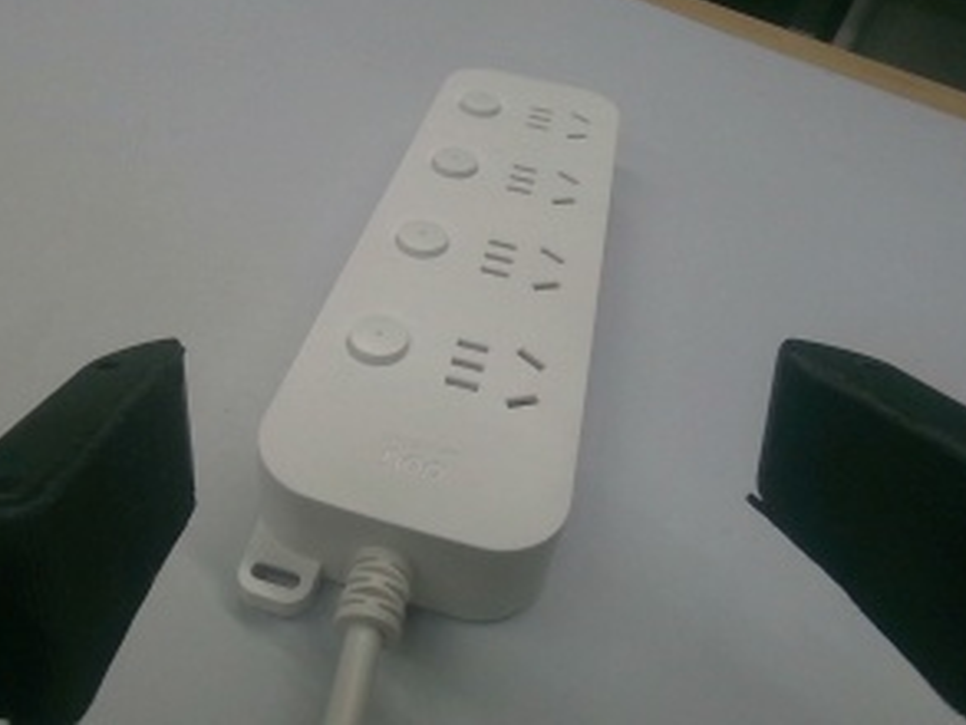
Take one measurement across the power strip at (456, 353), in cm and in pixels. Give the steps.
Physical size: about 6.6 cm
Edge pixels: (310, 331), (584, 373)
Size in the image = sqrt((584 - 310)^2 + (373 - 331)^2) = 277 px
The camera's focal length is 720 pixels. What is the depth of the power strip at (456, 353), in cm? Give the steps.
Distance = focal length * physical size / size in the image = 720 * 6.6 / 277 = 17.2 cm
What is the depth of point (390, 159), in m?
0.287
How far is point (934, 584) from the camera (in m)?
0.072
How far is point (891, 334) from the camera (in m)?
0.242
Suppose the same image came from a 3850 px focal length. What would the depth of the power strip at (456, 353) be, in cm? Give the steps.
Distance = focal length * physical size / size in the image = 3850 * 6.6 / 277 = 91.7 cm
